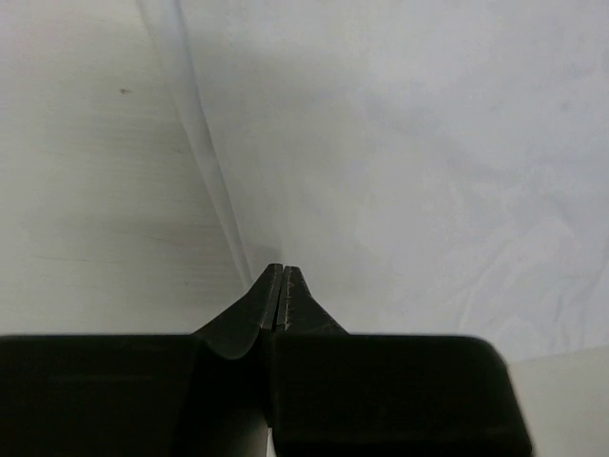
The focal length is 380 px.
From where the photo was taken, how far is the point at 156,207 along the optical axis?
5.91 inches

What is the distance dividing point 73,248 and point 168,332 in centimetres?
6.1

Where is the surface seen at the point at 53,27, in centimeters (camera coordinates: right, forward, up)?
(-7.5, 11.4, 6.3)

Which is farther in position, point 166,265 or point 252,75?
point 166,265

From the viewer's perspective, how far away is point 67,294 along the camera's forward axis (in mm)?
166

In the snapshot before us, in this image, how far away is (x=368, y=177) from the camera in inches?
6.21

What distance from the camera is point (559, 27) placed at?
0.137 m

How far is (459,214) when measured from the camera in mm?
175

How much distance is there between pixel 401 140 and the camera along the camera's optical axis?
151 mm

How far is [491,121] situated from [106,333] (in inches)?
7.83

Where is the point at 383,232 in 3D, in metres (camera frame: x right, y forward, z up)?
(0.040, 0.174, 0.000)

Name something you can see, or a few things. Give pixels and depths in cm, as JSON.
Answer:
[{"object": "clothing", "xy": [409, 162], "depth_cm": 15.7}]

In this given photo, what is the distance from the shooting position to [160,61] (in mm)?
124

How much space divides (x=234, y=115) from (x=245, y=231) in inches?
1.96

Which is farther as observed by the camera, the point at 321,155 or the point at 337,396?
the point at 321,155

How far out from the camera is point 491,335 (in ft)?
0.732

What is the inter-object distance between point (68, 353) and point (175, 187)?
121mm

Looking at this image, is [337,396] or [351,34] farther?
[351,34]
